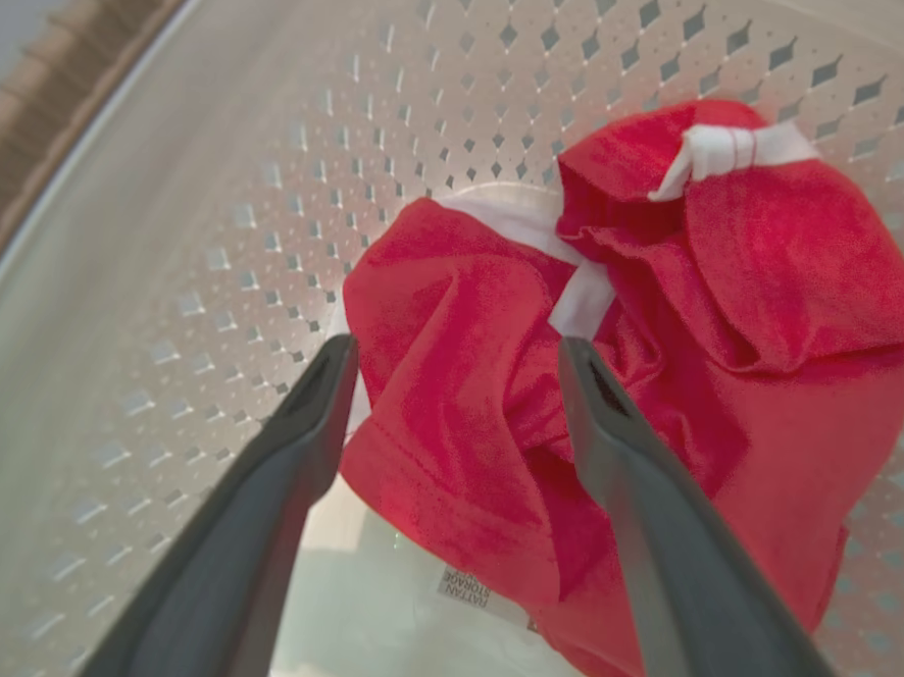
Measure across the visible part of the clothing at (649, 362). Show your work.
Real span ≈ 16.7 cm
Edge pixels: (481, 582), (810, 155)
Span in pixels = √((810 - 481)² + (582 - 155)²) = 539 px
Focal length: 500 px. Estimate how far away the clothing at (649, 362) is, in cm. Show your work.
Depth = focal length · real span / span in pixels = 500 · 16.7 / 539 = 15.5 cm
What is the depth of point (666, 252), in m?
0.159
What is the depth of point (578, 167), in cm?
18.3
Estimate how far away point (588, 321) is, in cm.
18.8
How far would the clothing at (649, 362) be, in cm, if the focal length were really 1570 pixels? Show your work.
Depth = focal length · real span / span in pixels = 1570 · 16.7 / 539 = 48.6 cm
